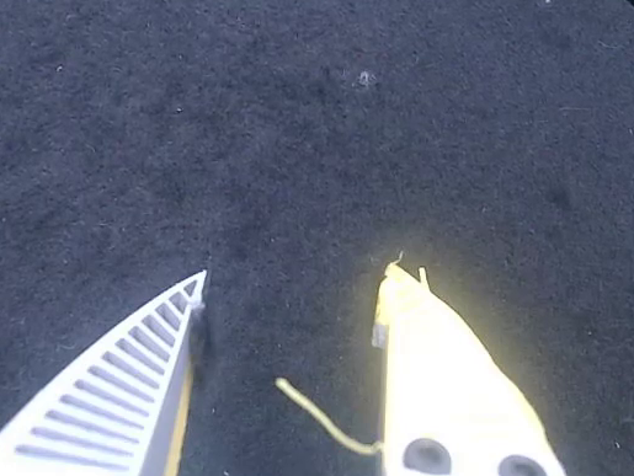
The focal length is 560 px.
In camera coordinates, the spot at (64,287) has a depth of 17 centimeters.
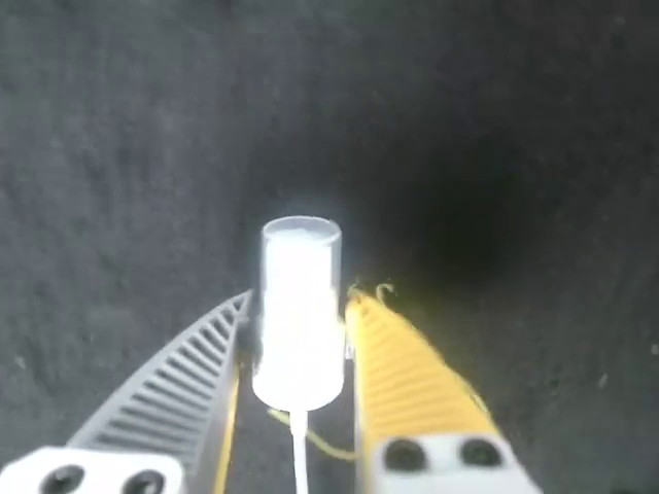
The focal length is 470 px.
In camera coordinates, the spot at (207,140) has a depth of 10 centimeters.
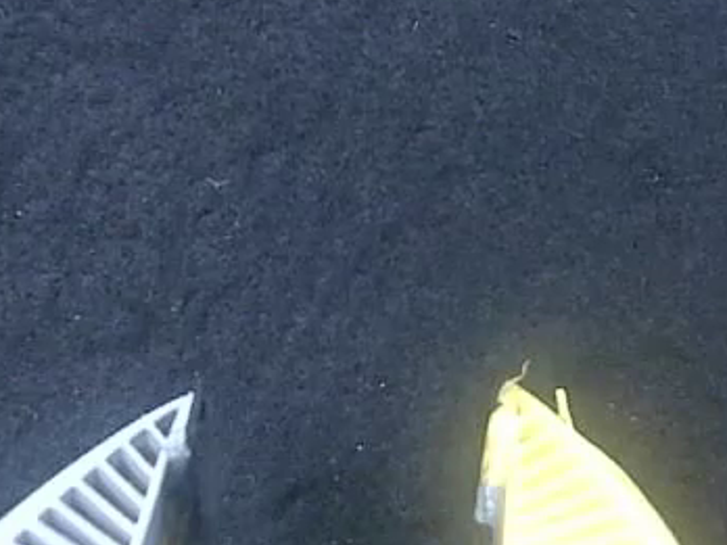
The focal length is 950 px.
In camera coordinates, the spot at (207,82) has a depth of 20 centimeters.
